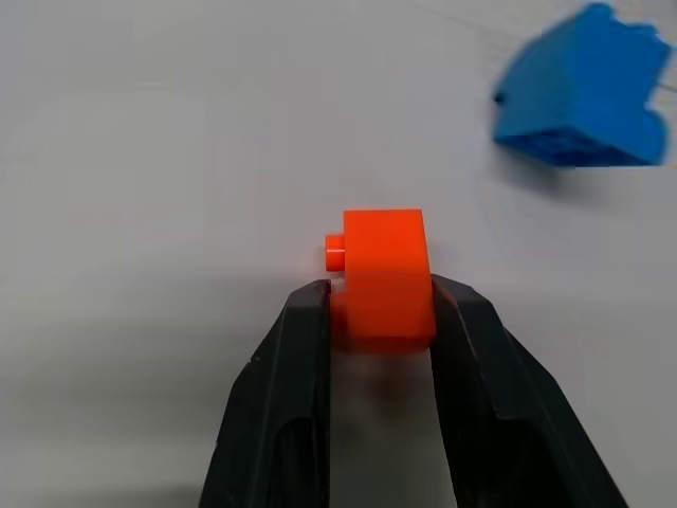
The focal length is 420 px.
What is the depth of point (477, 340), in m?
0.07
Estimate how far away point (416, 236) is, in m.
0.09
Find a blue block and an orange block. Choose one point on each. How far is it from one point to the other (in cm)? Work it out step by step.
Blue block: at (581, 91), depth ≈ 10.0 cm
Orange block: at (385, 270), depth ≈ 8.7 cm
Difference in the image plane ≈ 6.5 cm
Depth difference = 10.0 - 8.7 = 1.3 cm
Total distance = √(difference in the image plane² + depth difference²) = √(6.5² + 1.3²) = 6.6 cm
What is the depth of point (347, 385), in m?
0.10
